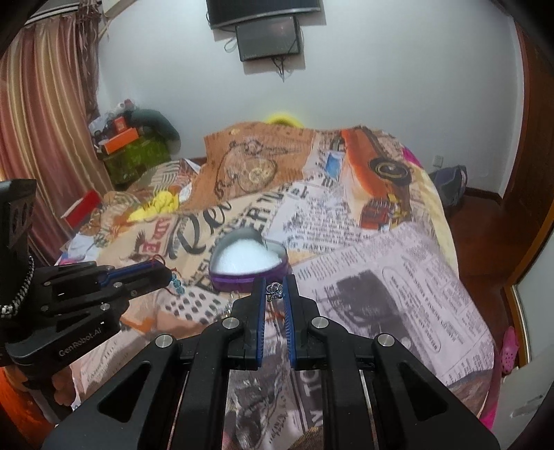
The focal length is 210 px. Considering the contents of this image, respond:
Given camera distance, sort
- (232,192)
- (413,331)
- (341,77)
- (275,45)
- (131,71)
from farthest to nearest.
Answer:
(131,71) → (341,77) → (275,45) → (232,192) → (413,331)

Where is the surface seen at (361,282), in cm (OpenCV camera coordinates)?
(11.4, 6.7, 24.4)

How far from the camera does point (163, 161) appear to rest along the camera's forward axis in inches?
65.09

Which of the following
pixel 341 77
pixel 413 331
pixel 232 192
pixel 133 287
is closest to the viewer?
pixel 133 287

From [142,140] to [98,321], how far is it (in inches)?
68.10

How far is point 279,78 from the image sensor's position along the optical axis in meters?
1.166

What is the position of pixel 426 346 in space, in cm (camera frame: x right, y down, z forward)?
(16.0, 12.0, 14.9)

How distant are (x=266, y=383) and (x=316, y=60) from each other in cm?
152.1

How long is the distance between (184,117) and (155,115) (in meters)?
0.246

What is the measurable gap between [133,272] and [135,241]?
305 mm

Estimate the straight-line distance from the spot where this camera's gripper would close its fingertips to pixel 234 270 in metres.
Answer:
0.138

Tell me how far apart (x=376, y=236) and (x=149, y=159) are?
171.3 cm

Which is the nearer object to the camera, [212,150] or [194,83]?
[212,150]

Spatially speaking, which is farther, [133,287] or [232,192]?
[232,192]

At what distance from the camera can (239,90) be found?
4.166ft

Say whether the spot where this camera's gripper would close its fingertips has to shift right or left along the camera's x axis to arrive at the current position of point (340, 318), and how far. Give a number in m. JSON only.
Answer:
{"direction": "right", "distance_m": 0.074}

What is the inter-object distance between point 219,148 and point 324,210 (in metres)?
0.496

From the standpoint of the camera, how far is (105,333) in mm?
82

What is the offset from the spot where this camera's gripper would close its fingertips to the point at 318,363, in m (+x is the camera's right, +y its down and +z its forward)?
(0.016, 0.013, -0.064)

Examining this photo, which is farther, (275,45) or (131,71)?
(131,71)

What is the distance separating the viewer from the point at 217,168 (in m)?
0.689

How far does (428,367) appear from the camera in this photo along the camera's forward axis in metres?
0.130

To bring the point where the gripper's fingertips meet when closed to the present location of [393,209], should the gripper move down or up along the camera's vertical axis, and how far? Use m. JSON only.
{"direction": "up", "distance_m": 0.073}

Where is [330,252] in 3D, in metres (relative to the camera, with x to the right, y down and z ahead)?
(0.086, 0.034, 0.298)

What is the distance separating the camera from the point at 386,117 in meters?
1.159

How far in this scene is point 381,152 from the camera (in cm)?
62.8

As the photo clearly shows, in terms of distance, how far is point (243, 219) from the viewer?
0.373 metres
